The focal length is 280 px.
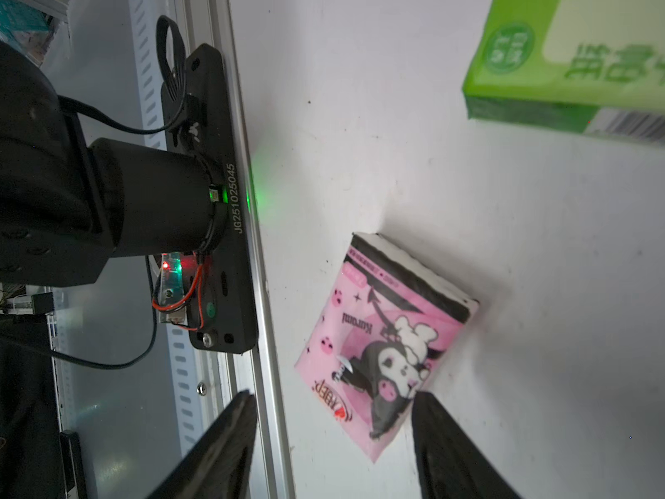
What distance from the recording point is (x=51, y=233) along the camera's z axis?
0.369 feet

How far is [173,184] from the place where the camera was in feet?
0.525

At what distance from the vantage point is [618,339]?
9.3cm

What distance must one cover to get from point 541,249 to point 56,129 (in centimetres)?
20.2

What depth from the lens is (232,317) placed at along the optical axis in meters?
0.184

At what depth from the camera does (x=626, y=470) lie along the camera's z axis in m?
0.094

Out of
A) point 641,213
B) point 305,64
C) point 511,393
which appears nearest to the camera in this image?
point 641,213

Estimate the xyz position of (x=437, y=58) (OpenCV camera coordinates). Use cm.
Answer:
(4.3, -7.4, 11.6)

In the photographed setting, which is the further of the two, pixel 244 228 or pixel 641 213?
pixel 244 228

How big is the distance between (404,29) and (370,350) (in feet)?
0.421

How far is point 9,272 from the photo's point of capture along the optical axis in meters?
0.118

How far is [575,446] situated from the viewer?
100mm

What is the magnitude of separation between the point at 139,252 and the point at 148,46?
0.633 feet

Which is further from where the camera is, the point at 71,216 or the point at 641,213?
the point at 71,216

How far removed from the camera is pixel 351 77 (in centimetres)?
13.9

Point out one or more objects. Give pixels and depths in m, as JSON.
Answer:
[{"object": "pink tissue packet", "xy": [385, 341], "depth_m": 0.107}, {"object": "black base plate", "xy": [229, 194], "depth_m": 0.181}]

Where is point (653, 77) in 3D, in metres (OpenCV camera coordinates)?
(0.075, -0.038, 0.067)

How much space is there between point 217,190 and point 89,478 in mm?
505
